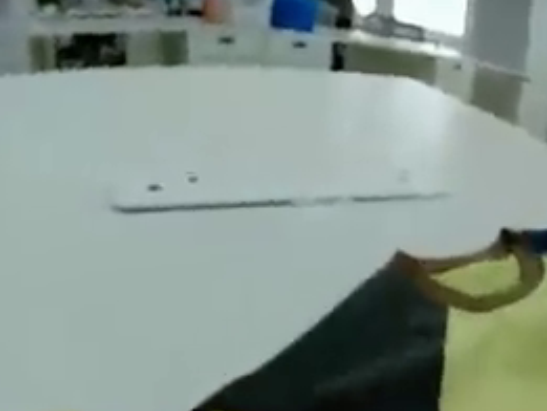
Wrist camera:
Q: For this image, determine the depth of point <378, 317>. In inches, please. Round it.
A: 9 in.
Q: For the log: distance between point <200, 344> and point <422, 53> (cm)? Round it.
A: 287 cm.
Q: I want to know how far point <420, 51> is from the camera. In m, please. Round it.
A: 2.68 m.
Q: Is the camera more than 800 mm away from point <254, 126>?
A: No.
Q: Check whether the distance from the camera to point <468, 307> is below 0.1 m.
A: No.
